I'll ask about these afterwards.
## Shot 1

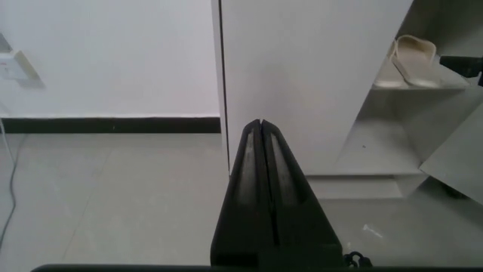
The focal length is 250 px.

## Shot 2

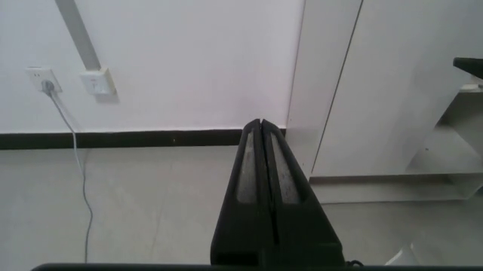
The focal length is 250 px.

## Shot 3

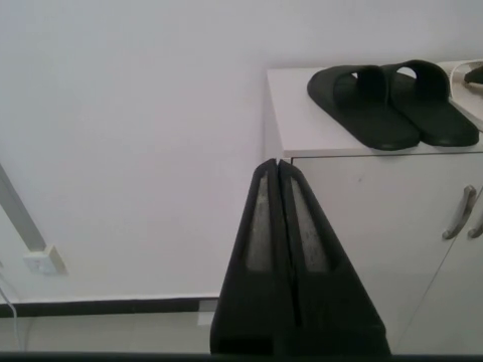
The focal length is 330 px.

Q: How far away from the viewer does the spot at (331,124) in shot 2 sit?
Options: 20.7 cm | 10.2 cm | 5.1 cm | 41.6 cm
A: 41.6 cm
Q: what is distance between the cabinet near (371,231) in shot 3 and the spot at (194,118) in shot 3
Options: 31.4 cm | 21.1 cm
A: 31.4 cm
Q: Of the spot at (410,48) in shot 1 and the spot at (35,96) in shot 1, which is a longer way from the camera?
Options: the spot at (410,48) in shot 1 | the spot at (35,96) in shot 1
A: the spot at (35,96) in shot 1
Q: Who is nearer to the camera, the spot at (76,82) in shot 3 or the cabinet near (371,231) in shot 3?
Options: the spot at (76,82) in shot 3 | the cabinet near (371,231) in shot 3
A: the cabinet near (371,231) in shot 3
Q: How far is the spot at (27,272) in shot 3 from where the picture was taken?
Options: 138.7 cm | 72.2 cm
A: 72.2 cm
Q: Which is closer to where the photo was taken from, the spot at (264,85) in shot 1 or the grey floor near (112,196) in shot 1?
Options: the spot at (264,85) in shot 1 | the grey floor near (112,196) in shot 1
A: the spot at (264,85) in shot 1
